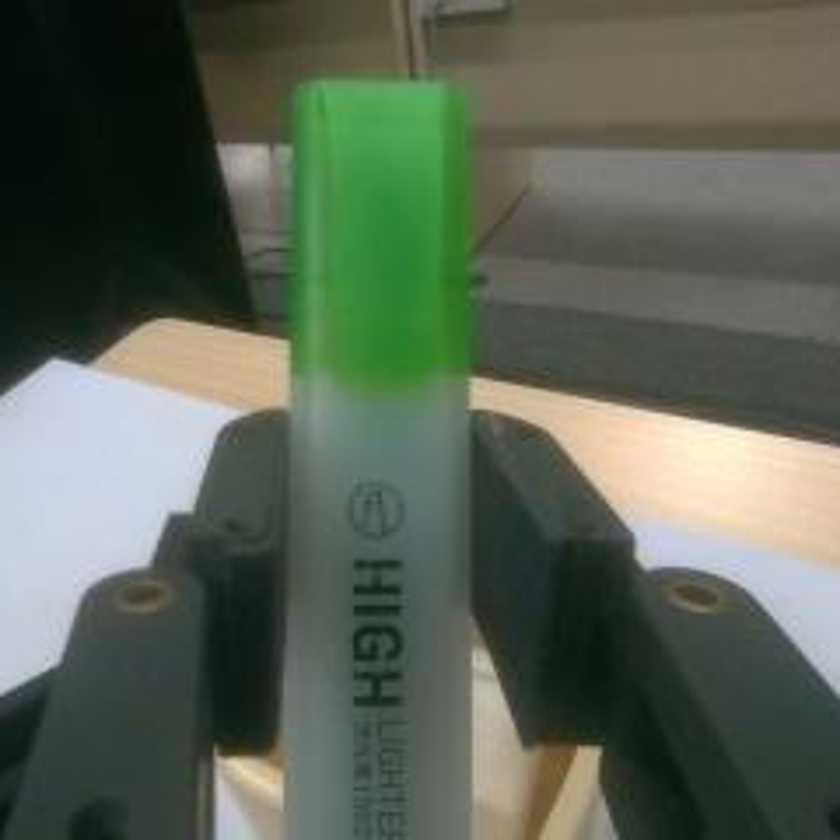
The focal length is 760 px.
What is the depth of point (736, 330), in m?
1.511
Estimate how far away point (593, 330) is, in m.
1.603
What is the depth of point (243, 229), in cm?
229.7
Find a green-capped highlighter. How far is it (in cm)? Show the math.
Pixel: (379, 299)
Endpoints: (292, 460), (467, 460)
Apparent span = 467 - 292 = 175 px
Physical span ≈ 1.9 cm
Distance from the camera = focal length * physical span / apparent span = 760 * 1.9 / 175 = 8.3 cm
